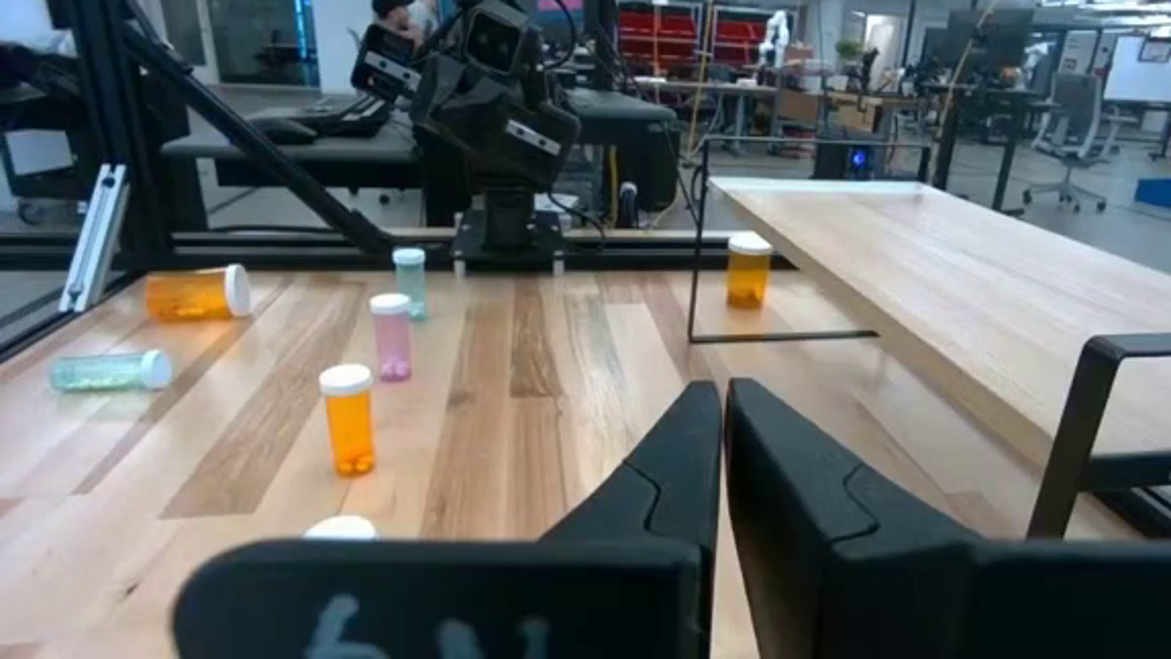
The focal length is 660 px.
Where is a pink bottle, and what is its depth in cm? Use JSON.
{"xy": [392, 305], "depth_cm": 47.1}
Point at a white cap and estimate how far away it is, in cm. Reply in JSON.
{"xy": [347, 380], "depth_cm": 36.6}
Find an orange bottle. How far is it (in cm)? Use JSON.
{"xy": [188, 294], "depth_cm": 55.6}
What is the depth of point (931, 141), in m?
3.895
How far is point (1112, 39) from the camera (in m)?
3.963
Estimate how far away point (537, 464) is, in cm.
40.9
